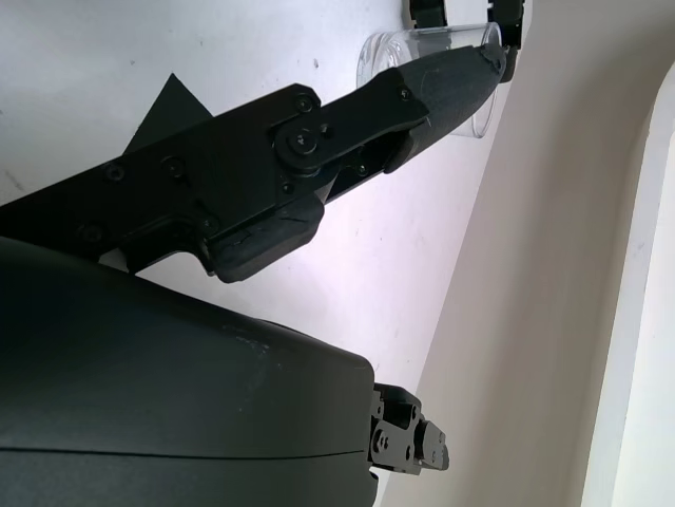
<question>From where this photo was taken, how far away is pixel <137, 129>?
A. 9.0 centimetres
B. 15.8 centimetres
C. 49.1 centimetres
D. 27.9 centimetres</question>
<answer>B. 15.8 centimetres</answer>
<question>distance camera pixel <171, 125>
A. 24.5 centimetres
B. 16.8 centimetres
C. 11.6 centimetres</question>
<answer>B. 16.8 centimetres</answer>
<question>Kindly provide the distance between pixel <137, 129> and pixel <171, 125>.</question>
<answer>1.4 centimetres</answer>
